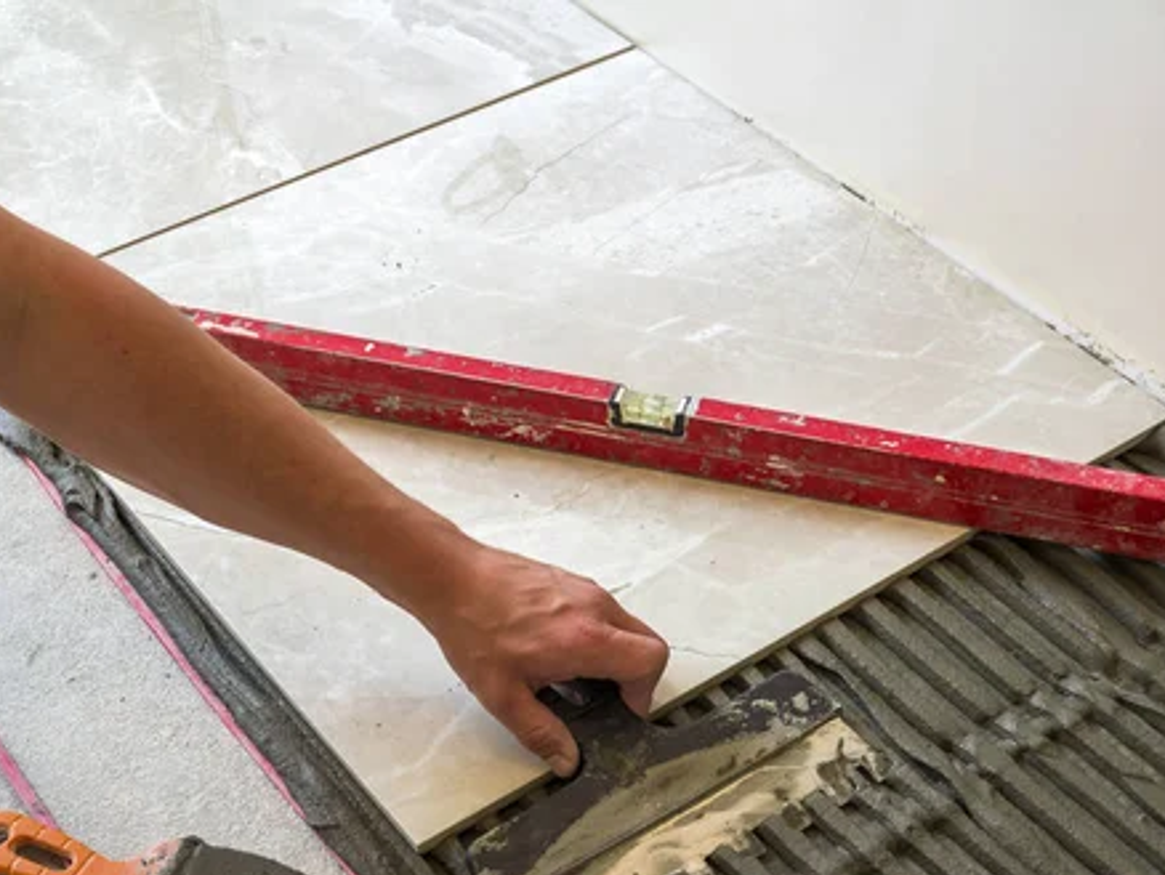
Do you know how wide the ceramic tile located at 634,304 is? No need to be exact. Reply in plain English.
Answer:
The real-world width of the ceramic tile located at 634,304 is close to 0.5 metres.
